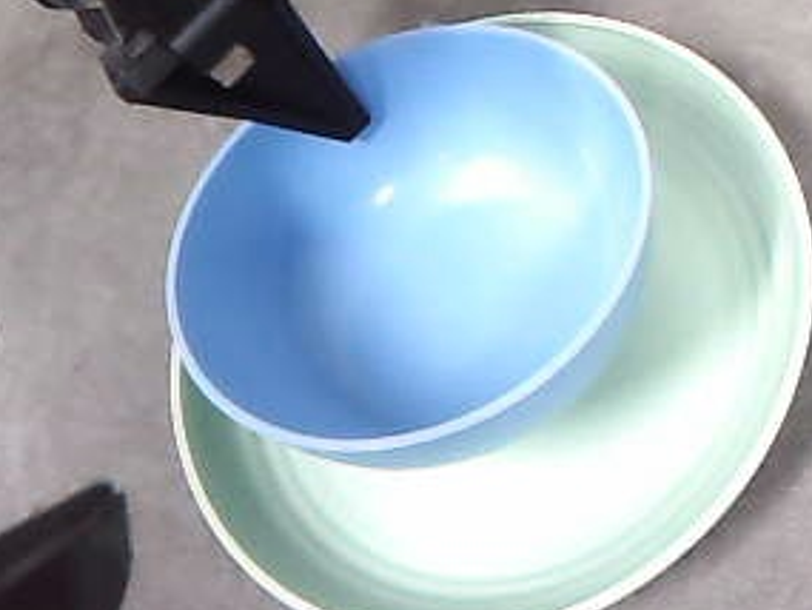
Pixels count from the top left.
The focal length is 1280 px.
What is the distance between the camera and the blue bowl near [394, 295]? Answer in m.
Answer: That's 0.398 meters.
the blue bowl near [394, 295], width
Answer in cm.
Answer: Somewhere near 13.6 centimeters.
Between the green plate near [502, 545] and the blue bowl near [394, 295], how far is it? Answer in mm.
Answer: That's roughly 84 millimeters.
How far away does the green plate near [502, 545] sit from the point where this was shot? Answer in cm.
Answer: That's 36.8 centimeters.
